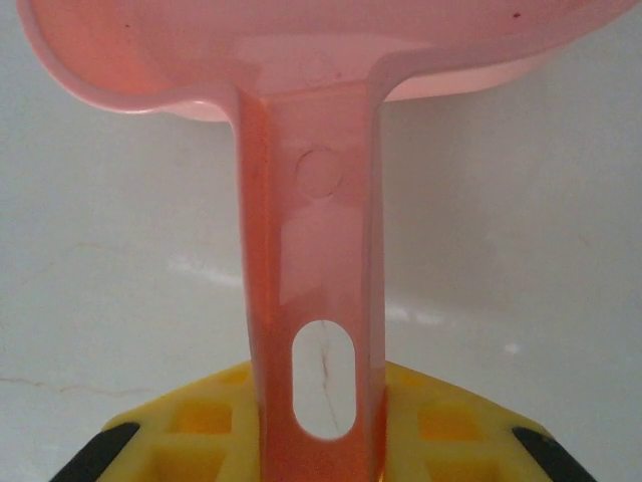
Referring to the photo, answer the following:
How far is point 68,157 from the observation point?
0.14 metres

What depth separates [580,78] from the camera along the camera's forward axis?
10.1cm

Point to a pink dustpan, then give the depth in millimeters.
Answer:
(301, 60), 106 millimeters

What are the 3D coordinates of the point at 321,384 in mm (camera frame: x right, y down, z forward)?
(1, 52, 143)

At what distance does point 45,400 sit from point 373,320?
18.5cm

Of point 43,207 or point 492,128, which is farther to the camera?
point 43,207

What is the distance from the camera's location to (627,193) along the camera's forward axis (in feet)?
0.34

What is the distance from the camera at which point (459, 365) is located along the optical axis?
12.9cm

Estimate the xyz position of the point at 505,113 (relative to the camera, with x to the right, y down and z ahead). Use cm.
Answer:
(5.1, -3.5, 10.7)

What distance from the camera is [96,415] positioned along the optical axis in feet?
0.57

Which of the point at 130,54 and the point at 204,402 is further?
the point at 130,54

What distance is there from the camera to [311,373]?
14.3cm

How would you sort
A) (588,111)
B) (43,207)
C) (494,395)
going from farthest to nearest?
1. (43,207)
2. (494,395)
3. (588,111)

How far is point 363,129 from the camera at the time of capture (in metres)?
0.07

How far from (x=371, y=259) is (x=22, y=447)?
221mm

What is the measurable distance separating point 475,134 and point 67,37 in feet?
0.35

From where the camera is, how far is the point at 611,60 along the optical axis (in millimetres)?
98

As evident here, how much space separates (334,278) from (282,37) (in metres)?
0.07
